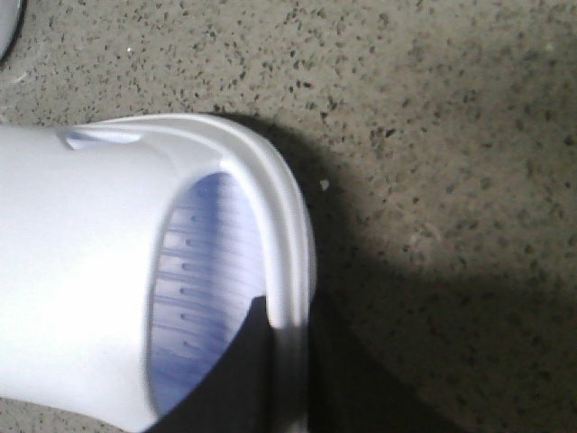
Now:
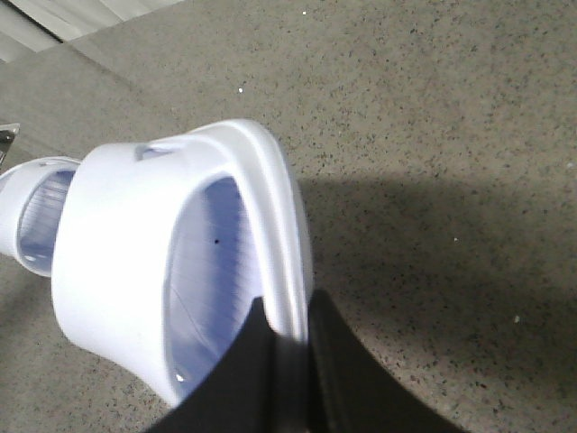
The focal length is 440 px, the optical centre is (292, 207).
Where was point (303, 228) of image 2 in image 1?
moved
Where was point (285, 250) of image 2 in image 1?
moved
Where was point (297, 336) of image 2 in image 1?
moved
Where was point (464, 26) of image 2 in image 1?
out of view
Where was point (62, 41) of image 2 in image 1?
out of view
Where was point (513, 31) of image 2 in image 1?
out of view
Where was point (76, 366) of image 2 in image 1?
out of view
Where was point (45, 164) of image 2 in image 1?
out of view
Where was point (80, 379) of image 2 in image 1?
out of view
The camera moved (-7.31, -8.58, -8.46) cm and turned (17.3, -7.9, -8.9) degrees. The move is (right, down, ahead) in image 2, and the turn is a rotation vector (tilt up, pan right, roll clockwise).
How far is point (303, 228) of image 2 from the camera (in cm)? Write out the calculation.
In image 1: it moved, so can't triangulate
Depth ≈ 10.9 cm
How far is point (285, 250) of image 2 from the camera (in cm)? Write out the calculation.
In image 1: it moved, so can't triangulate
Depth ≈ 10.3 cm
